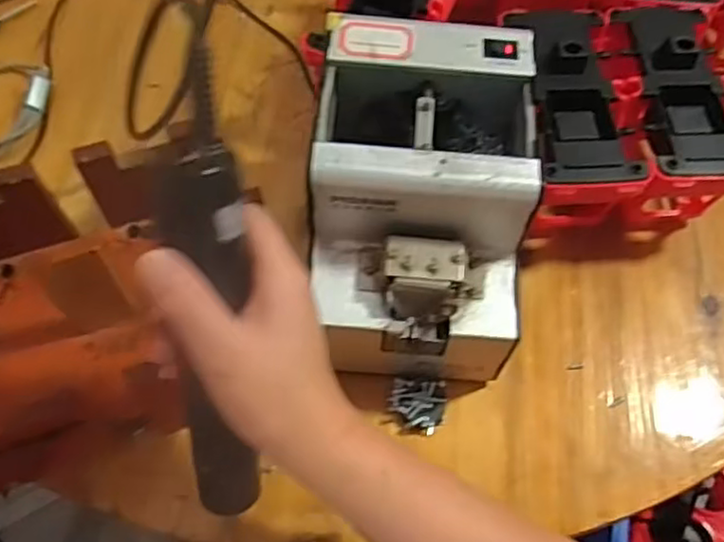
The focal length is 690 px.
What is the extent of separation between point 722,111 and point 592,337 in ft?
0.58

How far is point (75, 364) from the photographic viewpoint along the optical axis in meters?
0.45

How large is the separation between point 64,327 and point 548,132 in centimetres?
33.5

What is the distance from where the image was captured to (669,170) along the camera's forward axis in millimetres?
432

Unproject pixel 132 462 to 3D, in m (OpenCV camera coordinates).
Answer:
(-0.138, 0.115, 0.421)

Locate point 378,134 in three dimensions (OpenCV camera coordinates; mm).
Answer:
(11, -89, 444)

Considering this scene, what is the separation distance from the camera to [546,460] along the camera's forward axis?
0.44 metres

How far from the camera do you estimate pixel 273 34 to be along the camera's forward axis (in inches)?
23.39

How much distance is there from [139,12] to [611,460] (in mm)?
522

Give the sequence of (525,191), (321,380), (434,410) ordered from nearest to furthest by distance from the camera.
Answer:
(321,380)
(525,191)
(434,410)

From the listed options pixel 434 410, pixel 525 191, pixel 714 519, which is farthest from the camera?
pixel 714 519

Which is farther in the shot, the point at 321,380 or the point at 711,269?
the point at 711,269

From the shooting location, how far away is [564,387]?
0.46 m

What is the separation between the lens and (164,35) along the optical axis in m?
0.59

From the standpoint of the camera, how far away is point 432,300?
1.251ft

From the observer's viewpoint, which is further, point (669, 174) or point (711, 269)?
point (711, 269)

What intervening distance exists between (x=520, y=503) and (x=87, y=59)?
47.7cm

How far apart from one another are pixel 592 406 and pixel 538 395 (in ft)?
0.12

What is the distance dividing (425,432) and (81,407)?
203 mm

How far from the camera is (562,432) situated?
0.45 m

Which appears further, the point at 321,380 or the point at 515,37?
the point at 515,37

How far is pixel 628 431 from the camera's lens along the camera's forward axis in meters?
0.45

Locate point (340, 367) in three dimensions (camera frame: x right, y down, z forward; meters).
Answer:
(-0.014, 0.062, 0.441)
